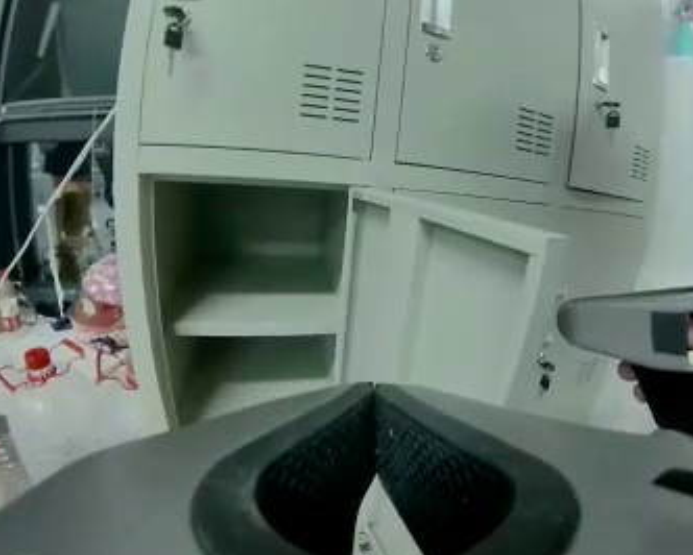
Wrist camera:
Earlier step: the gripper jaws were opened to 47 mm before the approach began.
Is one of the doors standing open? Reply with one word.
Yes
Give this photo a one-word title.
Lockers
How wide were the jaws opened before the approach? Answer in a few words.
47 mm
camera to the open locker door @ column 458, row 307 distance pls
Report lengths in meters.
The picture puts the open locker door @ column 458, row 307 at a depth of 0.205 m.
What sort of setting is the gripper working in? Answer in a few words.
Indoors, facing metal lockers
